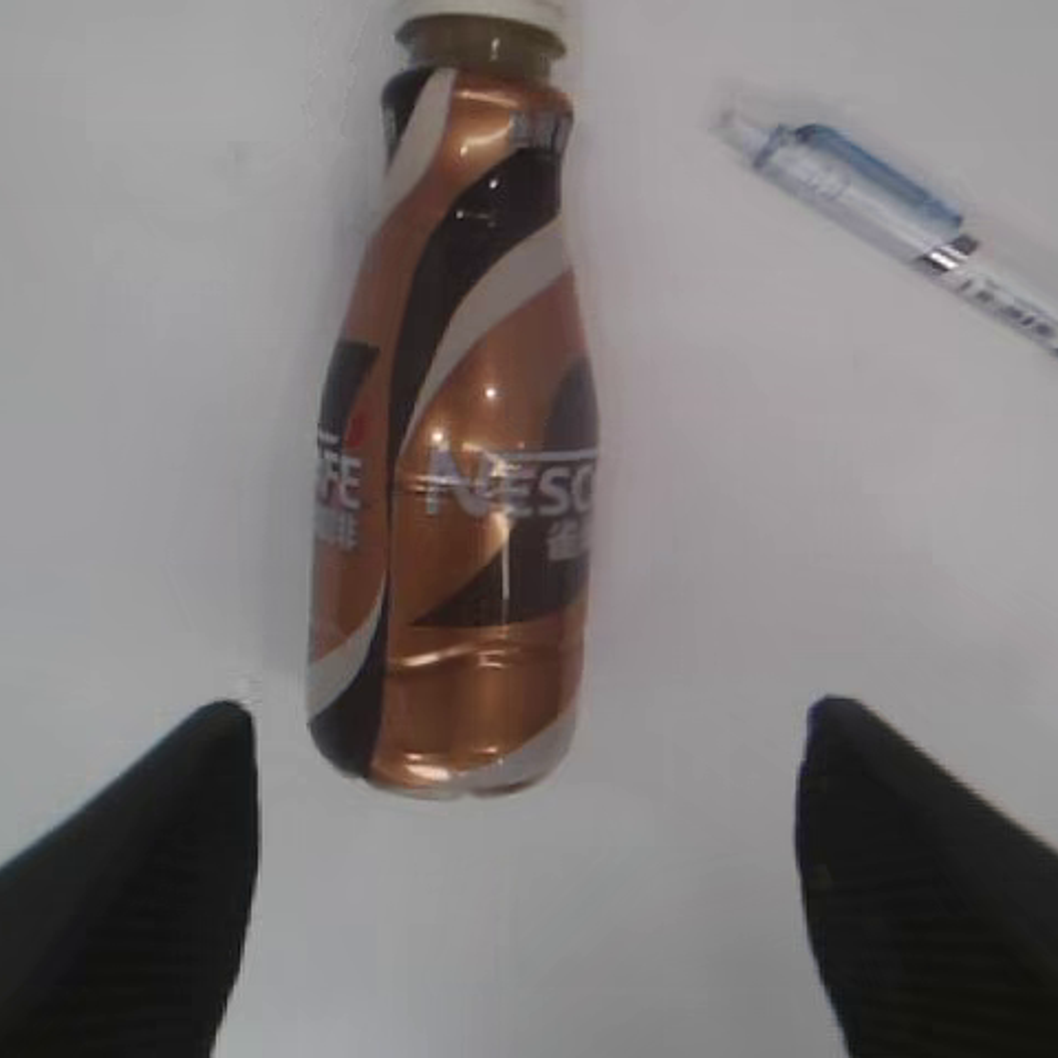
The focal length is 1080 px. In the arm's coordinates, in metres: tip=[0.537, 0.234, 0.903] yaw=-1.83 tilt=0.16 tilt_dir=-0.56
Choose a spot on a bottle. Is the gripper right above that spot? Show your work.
Bottle: pixel (457, 417)
Where the gripper would land: (503, 568)
Gap right in the picture ~ -0.008 m
Gap up in the picture ~ 0.028 m
Picture right, in the arm's axes = (cos(yaw), sin(yaw)) = (cos(-1.83), sin(-1.83)) = (-0.256, -0.967)
Picture up, in the arm's axes = (-sin(yaw), cos(yaw)) = (0.967, -0.256)
Move = gap right * picture right + gap up * picture up = -0.008 * (-0.256, -0.967) + 0.028 * (0.967, -0.256) = (0.029, 0.001) m
Goal = tip + move = (0.537, 0.234) + (0.029, 0.001) = (0.566, 0.235) m
Distance to move = sqrt(0.029**2 + 0.001**2) = 0.029 m
Lined up (within 0.02 m)? 0.029 >= 0.02, so no
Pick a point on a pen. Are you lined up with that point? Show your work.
Pen: pixel (810, 164)
Where the gripper would land: (503, 568)
Gap right in the picture ~ 0.068 m
Gap up in the picture ~ 0.076 m
Picture right, in the arm's axes = (cos(yaw), sin(yaw)) = (cos(-1.83), sin(-1.83)) = (-0.256, -0.967)
Picture up, in the arm's axes = (-sin(yaw), cos(yaw)) = (0.967, -0.256)
Move = gap right * picture right + gap up * picture up = 0.068 * (-0.256, -0.967) + 0.076 * (0.967, -0.256) = (0.056, -0.085) m
Goal = tip + move = (0.537, 0.234) + (0.056, -0.085) = (0.593, 0.149) m
Distance to move = sqrt(0.056**2 + (-0.085)**2) = 0.102 m
Lined up (within 0.02 m)? 0.102 >= 0.02, so no
